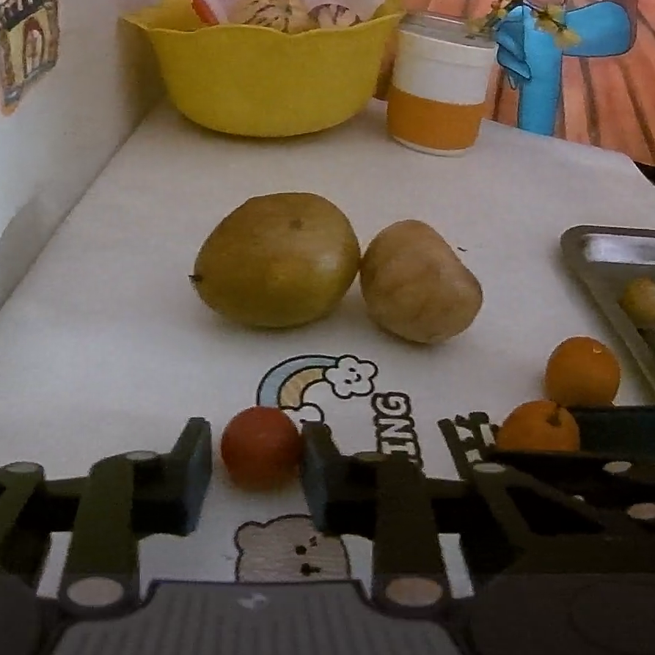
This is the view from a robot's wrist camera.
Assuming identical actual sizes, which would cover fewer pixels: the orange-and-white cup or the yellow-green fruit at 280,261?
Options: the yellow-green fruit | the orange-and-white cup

the orange-and-white cup

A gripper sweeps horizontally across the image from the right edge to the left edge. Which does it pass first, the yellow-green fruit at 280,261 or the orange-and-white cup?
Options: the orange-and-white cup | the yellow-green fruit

the orange-and-white cup

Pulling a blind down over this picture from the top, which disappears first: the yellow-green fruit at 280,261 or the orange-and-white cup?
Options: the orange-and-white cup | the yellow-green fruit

the orange-and-white cup

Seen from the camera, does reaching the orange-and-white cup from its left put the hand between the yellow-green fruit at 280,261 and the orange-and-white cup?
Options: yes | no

yes

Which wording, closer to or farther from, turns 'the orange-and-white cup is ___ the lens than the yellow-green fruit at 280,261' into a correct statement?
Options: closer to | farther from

farther from

